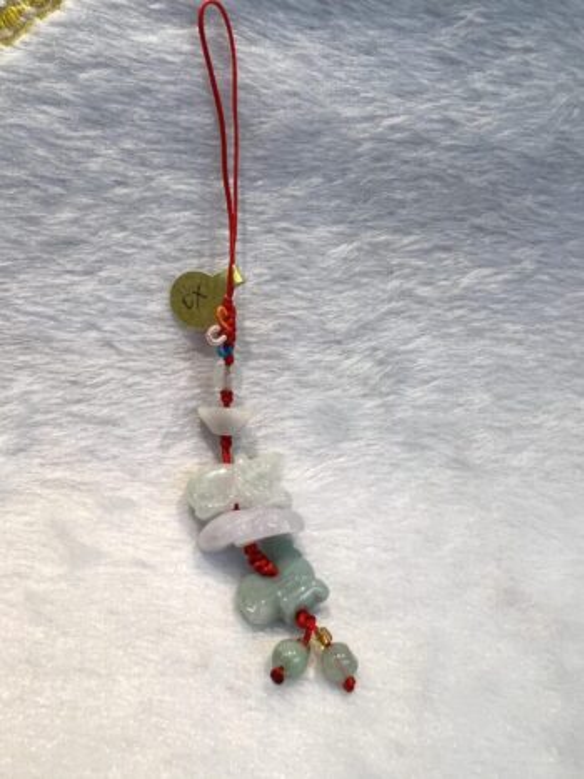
the white jade donut depth estimate: 10 inches.
